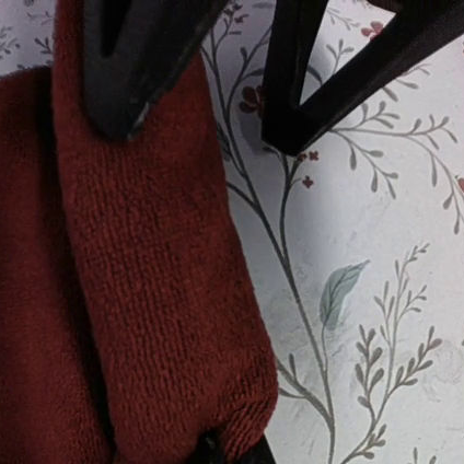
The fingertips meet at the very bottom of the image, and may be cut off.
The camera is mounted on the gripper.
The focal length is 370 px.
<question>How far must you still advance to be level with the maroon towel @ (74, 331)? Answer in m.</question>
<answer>0.011 meters.</answer>
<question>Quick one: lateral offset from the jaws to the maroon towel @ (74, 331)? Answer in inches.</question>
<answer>Left 1.6 inches.</answer>
